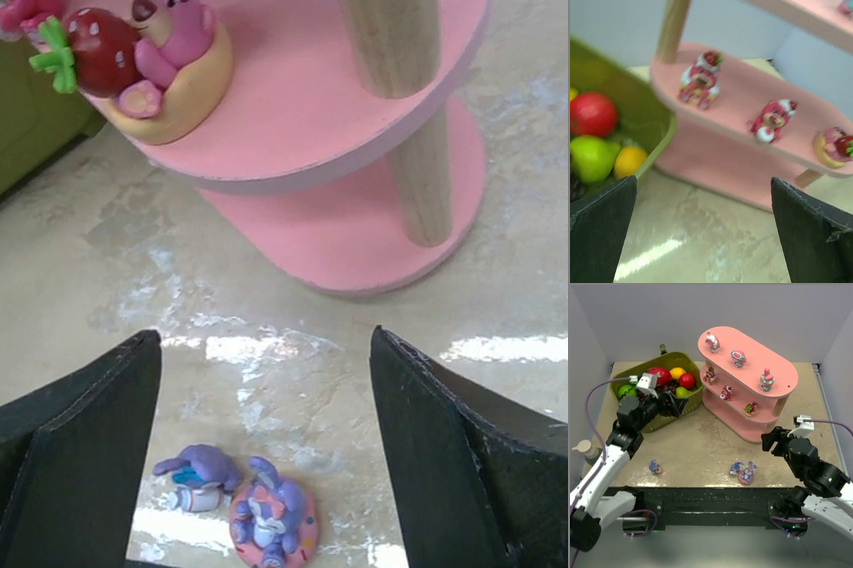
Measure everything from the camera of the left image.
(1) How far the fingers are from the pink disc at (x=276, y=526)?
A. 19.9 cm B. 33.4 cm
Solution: A
